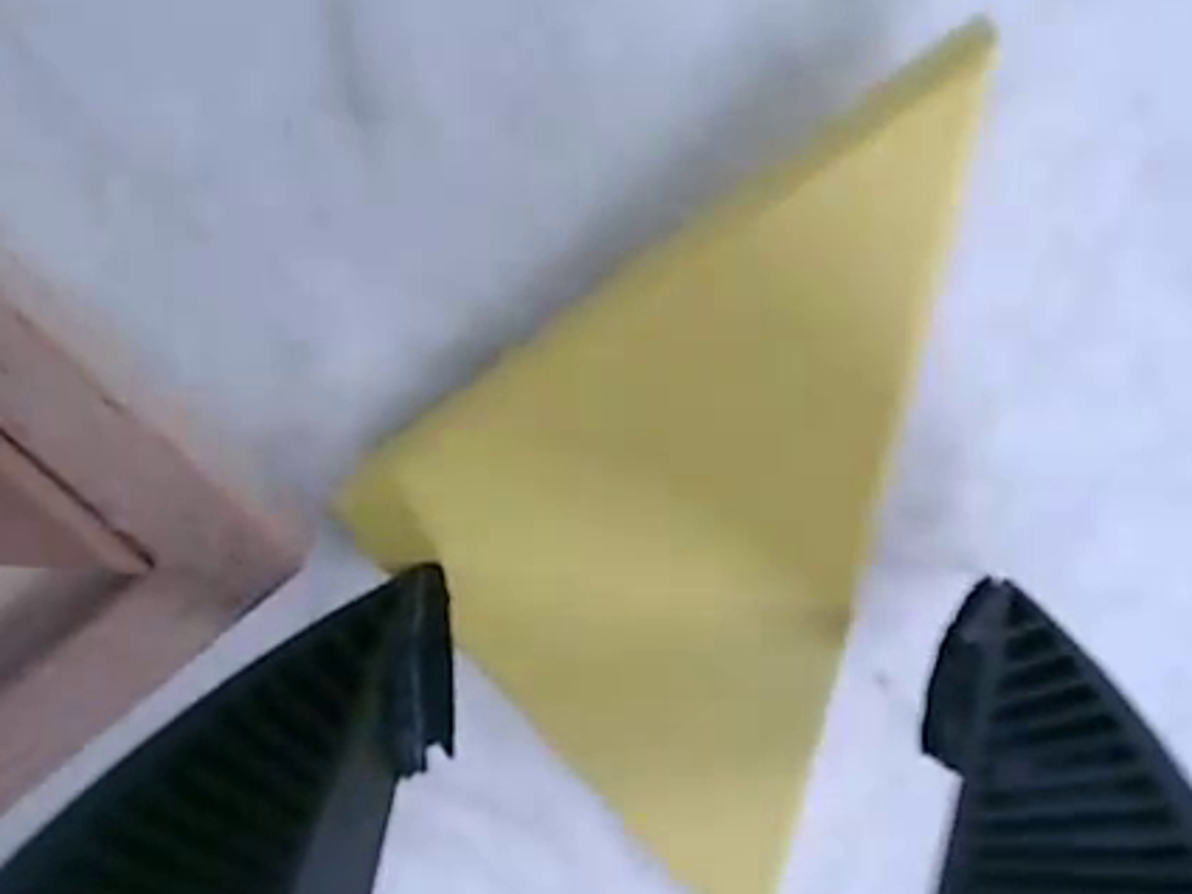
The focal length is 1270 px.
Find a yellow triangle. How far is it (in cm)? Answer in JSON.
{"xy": [715, 434], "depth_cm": 12.2}
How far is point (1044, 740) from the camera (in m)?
0.10
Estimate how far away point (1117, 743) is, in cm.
9.7
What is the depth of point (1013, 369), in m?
0.12
